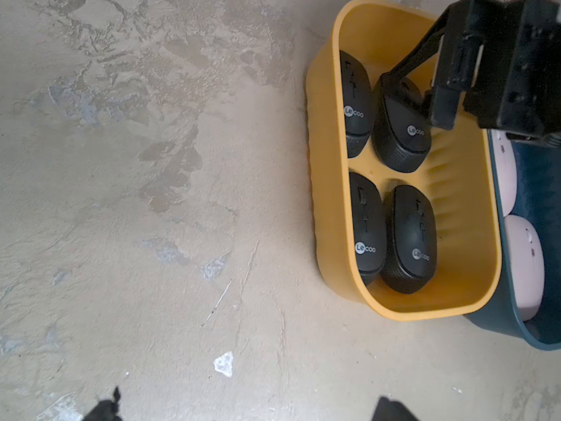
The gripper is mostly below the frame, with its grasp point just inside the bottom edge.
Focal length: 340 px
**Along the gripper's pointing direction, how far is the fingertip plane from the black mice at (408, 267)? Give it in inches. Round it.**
7 in more.

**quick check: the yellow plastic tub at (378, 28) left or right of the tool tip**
Easy: right.

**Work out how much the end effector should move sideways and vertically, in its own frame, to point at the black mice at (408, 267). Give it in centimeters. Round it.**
Shift 13 cm right and 7 cm down.

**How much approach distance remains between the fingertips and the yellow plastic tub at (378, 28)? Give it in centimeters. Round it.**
About 29 cm.

